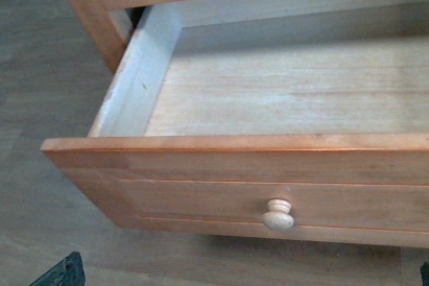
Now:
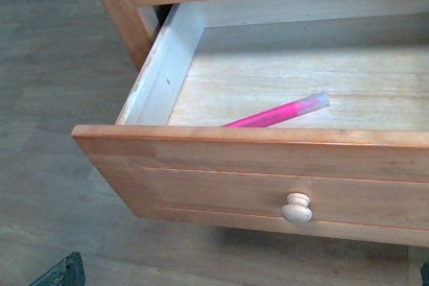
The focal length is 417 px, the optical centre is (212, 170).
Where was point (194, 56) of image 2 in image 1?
[172, 58]
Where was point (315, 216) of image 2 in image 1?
[298, 221]
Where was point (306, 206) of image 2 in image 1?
[287, 212]
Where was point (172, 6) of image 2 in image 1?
[145, 8]
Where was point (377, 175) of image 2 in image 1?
[357, 179]
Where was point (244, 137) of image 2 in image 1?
[218, 145]
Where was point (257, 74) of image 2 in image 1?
[236, 74]
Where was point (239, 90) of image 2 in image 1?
[218, 91]
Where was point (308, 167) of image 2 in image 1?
[286, 173]
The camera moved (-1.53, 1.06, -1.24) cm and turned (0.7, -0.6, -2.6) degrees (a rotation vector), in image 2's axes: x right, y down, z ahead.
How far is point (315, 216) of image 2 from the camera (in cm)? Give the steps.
Match in image 1: (298, 221)
Lens distortion: small
Corrected for the turn = (298, 221) rotated by (-0.7, 0.6, 2.6) degrees = (300, 230)
Disparity in x = 300 − 315 = -15 px
Pixels from centre = 300 − 212 = 88 px
Depth = (focal length × move right − pixels from centre × move ahead) / disparity = (417 × (-1.53) − 88 × (-1.24)) / (-15) = (-638.01 − (-109.12)) / (-15) = -528.89 / (-15) = 35.3 cm
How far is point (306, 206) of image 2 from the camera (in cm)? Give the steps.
Match in image 1: (287, 212)
Lens distortion: small
Corrected for the turn = (287, 212) rotated by (-0.7, 0.6, 2.6) degrees = (290, 221)
Disparity in x = 290 − 306 = -16 px
Pixels from centre = 290 − 212 = 78 px
Depth = (focal length × move right − pixels from centre × move ahead) / disparity = (417 × (-1.53) − 78 × (-1.24)) / (-16) = (-638.01 − (-96.72)) / (-16) = -541.29 / (-16) = 33.8 cm
